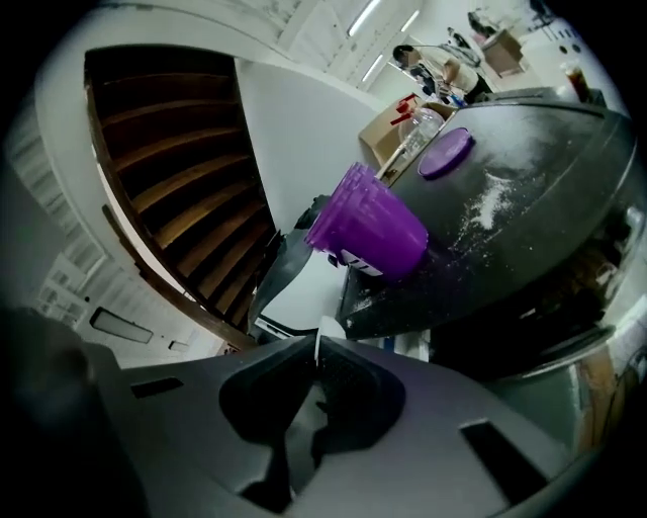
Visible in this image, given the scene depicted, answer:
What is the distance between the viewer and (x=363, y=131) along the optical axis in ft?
3.316

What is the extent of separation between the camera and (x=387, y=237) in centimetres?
19.9

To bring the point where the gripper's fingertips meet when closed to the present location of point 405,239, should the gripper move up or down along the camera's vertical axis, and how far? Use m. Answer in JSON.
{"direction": "up", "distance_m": 0.087}

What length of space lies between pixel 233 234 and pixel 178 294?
2.633 feet

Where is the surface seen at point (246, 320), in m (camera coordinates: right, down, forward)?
(-0.875, 0.685, 1.662)

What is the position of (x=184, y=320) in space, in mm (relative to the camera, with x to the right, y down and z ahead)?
(-4031, 1715, 3521)

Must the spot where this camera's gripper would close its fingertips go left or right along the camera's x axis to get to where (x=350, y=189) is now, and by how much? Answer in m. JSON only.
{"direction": "right", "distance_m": 0.045}

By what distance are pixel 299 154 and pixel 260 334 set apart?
4.922ft

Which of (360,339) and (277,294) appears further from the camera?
(277,294)

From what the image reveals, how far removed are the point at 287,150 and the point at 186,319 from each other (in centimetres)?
519.3

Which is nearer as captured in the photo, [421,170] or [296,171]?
[421,170]

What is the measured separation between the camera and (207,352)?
11.983ft

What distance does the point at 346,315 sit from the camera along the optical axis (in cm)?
32.4

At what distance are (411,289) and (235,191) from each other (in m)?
1.547

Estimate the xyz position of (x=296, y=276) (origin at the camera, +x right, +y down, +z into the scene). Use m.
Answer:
(-0.082, 0.050, 0.543)

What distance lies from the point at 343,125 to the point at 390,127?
42.0 cm

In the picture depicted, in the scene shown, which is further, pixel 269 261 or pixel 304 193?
pixel 304 193

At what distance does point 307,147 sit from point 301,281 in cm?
131.1

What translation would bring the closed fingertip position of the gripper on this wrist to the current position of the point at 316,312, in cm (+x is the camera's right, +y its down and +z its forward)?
(-0.3, 13.5, 45.9)

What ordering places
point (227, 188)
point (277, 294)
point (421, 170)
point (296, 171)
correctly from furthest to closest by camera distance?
point (296, 171) → point (227, 188) → point (277, 294) → point (421, 170)

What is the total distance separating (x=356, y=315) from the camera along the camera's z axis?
288mm

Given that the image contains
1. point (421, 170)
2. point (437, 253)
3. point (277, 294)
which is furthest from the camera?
point (277, 294)

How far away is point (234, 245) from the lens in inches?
56.75

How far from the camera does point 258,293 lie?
62.0 cm

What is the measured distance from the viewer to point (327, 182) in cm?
142.1

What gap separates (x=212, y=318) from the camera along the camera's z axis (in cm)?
122.2

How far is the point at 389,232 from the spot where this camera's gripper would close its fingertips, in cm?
16.7
